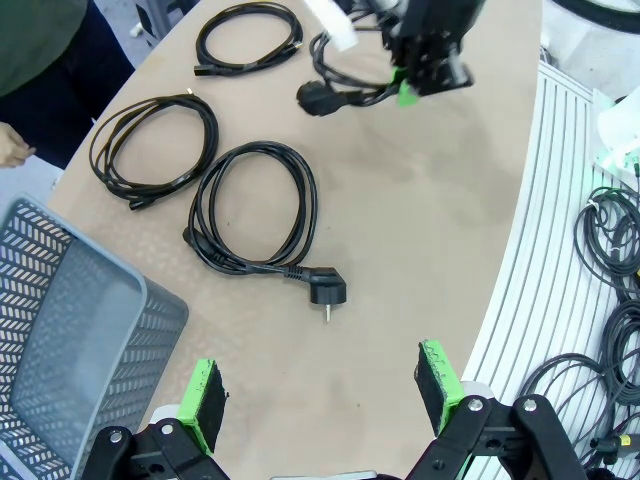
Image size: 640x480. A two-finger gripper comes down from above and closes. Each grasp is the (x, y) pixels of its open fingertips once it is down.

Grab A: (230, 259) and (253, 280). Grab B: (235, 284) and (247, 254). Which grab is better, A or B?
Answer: B

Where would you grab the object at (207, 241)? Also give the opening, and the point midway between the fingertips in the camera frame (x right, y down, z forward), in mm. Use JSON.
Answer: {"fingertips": [[239, 297], [258, 243]], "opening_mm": 63, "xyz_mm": [-76, 29, 390]}

